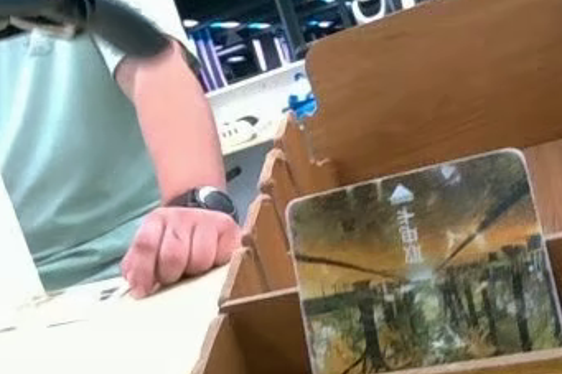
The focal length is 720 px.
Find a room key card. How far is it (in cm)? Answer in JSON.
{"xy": [427, 267], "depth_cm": 15.2}
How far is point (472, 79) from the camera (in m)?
0.256
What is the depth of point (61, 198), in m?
0.954
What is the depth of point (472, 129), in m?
0.261
